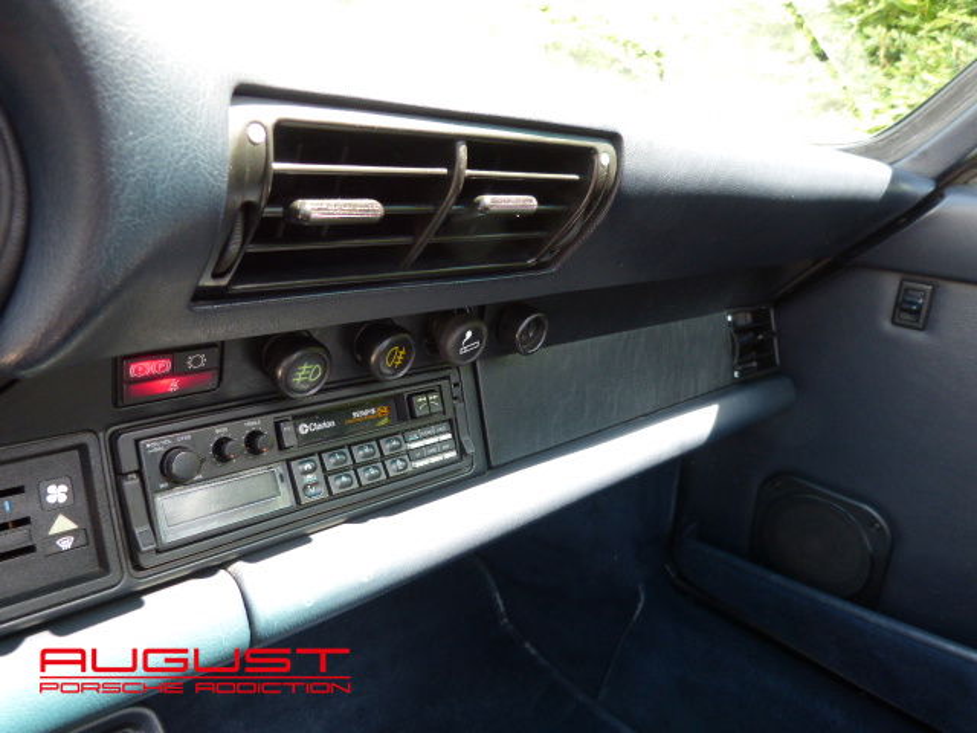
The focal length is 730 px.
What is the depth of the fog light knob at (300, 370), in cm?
34.5
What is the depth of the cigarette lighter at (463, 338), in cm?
40.5
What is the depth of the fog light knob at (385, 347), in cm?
37.6
